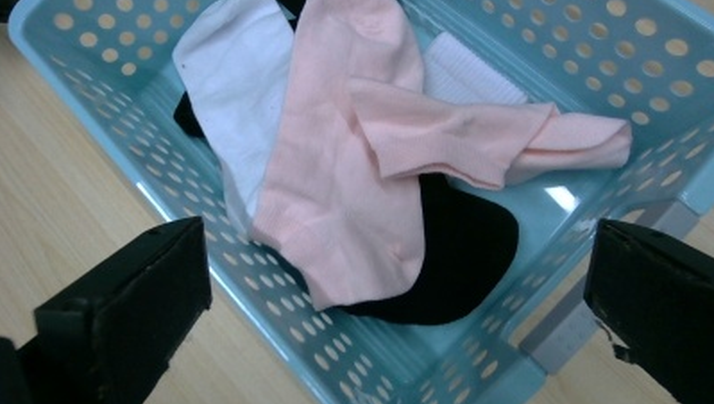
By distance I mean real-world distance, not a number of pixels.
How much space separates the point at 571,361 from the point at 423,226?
0.359 feet

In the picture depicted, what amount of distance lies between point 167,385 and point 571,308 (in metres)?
0.230

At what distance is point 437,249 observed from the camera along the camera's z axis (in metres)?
0.211

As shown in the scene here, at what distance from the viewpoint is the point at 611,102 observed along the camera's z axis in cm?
21.1

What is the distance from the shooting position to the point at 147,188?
6.72 inches

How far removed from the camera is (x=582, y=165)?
0.201 metres

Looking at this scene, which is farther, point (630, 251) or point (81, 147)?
point (81, 147)

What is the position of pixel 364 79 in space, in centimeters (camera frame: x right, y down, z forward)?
(0.4, -6.1, 19.3)

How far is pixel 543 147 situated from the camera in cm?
19.6

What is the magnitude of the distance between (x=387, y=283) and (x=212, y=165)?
144mm

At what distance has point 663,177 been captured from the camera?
0.159 m

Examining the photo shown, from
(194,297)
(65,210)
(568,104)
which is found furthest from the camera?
(65,210)

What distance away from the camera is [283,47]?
9.74 inches

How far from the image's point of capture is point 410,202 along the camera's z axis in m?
0.205

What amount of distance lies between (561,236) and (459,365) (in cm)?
9.2

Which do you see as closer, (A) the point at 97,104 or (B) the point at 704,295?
(B) the point at 704,295

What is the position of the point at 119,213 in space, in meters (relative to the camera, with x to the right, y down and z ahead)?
(-0.162, 0.008, 0.265)

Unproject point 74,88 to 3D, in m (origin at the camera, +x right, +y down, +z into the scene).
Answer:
(-0.142, -0.057, 0.196)

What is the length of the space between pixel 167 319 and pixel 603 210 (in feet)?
0.635

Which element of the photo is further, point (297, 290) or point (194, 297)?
point (297, 290)

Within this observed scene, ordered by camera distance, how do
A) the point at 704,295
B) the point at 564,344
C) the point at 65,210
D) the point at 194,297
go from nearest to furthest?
the point at 704,295, the point at 194,297, the point at 564,344, the point at 65,210

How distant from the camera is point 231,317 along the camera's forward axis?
0.788ft

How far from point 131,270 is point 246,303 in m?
0.093
